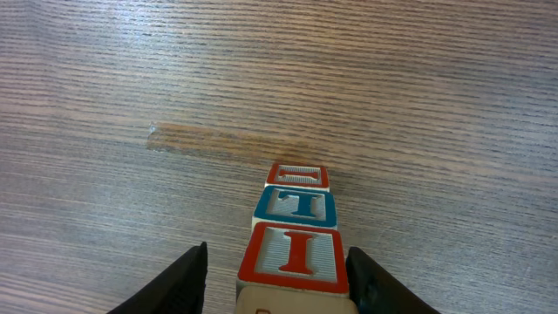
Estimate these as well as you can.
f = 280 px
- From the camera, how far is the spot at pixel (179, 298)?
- 7.0 centimetres
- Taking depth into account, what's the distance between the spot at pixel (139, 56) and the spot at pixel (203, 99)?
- 4.1 centimetres
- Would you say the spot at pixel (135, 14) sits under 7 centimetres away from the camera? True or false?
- false
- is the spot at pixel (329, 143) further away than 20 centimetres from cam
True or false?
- false
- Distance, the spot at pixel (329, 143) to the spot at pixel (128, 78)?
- 11.4 centimetres
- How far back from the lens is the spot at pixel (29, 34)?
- 15.2 centimetres
